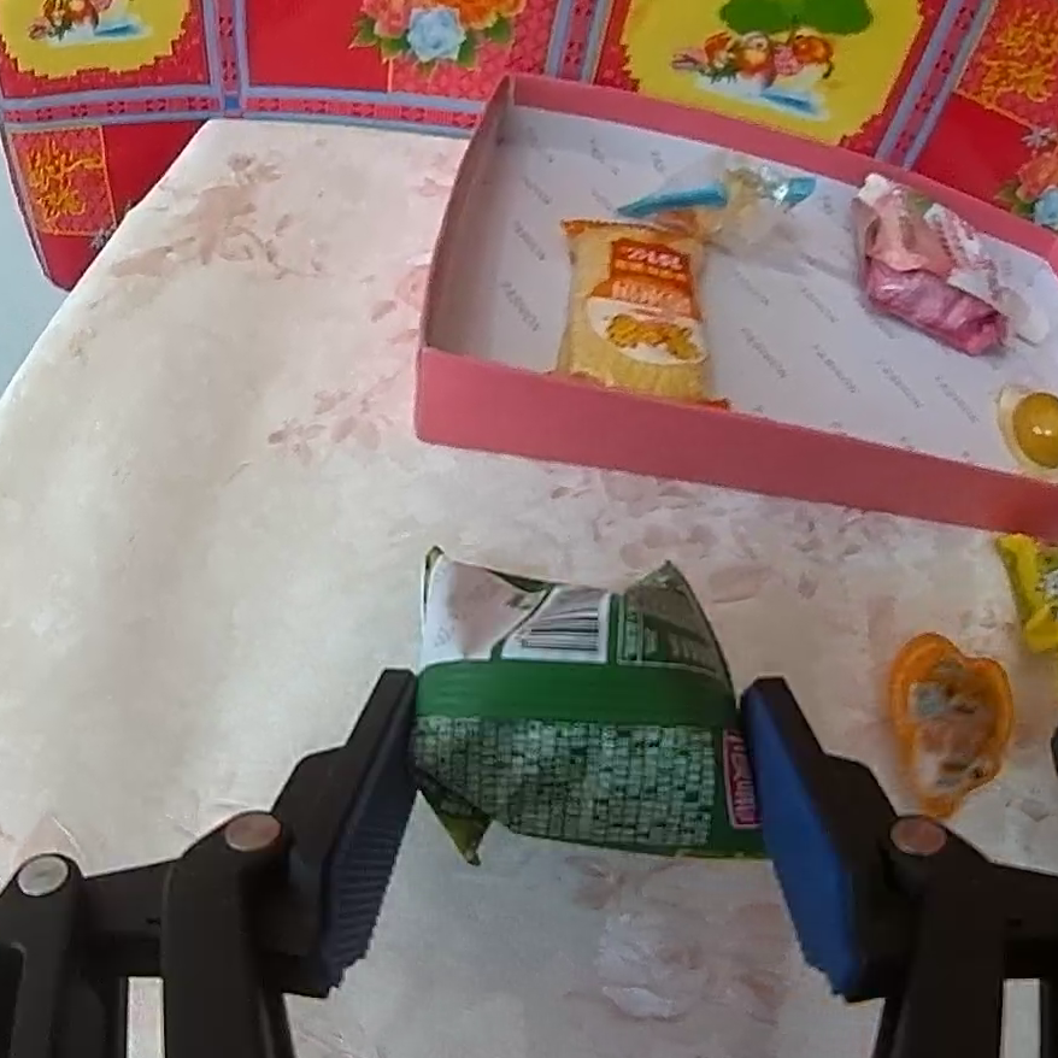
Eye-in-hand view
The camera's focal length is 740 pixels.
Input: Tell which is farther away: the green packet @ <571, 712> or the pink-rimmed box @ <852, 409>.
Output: the pink-rimmed box
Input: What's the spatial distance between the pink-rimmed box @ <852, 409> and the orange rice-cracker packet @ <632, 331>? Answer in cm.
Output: 8.6 centimetres
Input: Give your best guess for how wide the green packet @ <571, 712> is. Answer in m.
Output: 0.049 metres
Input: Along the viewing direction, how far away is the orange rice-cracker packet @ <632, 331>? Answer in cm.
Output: 19.4 centimetres
